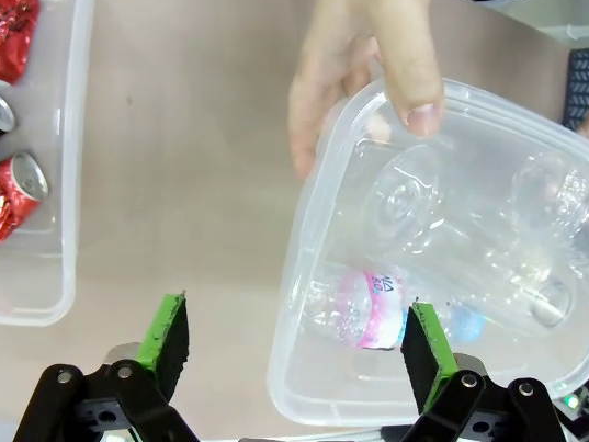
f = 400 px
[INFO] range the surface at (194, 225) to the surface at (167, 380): 0.294 metres.
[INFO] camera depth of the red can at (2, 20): 0.249 metres.
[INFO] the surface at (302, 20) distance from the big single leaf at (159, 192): Not in the image.
